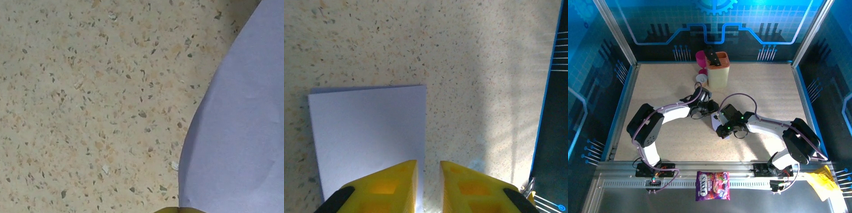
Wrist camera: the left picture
I'd like to know the distance between the spot at [207, 195] and the spot at [30, 107]. Use cm.

About 12.2 cm

Check: the spot at [246, 96] nearer than 5.7 cm to camera? (yes/no)

No

What's the spatial distance between the spot at [72, 182] and the spot at [11, 208] in cm?

About 5.9 cm

Can you tell how far the spot at [188, 22] is from the camera in cm?

About 13.6 cm

